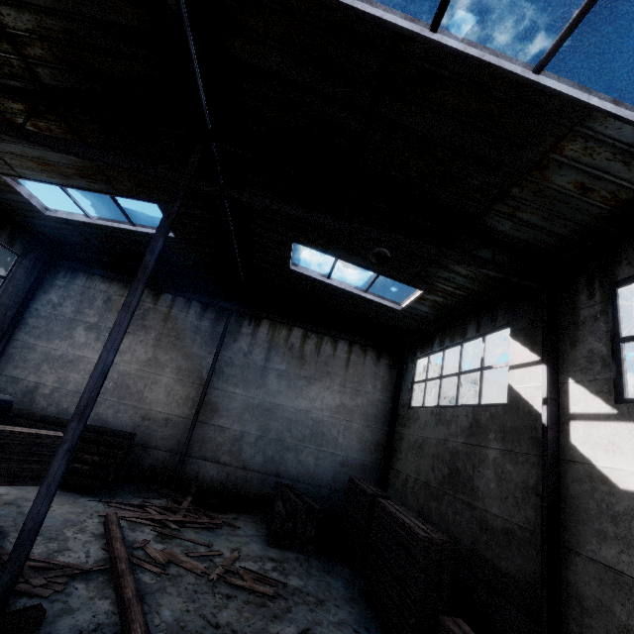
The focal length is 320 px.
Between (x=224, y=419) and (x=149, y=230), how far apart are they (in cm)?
766

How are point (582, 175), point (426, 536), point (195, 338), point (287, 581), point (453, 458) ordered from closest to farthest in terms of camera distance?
point (582, 175) < point (426, 536) < point (287, 581) < point (453, 458) < point (195, 338)

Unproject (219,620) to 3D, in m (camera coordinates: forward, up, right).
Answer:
(5.39, -5.16, -1.66)

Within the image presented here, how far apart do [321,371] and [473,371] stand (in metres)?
6.39

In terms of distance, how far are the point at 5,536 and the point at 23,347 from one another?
28.6 ft

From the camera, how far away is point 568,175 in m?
5.11

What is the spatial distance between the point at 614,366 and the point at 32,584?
9966 millimetres

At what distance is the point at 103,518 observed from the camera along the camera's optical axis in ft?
26.6

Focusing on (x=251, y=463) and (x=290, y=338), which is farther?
(x=290, y=338)

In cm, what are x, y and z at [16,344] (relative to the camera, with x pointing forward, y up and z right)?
(1243, -107, -1179)

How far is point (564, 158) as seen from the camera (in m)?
4.88

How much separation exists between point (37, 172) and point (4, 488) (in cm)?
863

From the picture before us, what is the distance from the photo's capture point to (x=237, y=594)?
20.5ft

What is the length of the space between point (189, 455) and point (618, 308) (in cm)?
1325

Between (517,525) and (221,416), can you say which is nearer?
(517,525)

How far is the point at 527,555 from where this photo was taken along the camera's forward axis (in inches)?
229

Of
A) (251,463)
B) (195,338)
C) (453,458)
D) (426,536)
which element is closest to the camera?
(426,536)

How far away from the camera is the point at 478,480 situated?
756 centimetres

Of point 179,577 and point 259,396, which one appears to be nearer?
point 179,577

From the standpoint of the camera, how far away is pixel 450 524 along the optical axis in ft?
26.8

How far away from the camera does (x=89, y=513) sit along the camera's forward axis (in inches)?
322

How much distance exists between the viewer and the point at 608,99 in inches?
164

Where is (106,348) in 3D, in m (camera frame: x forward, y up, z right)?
(5.11, -0.50, -3.39)
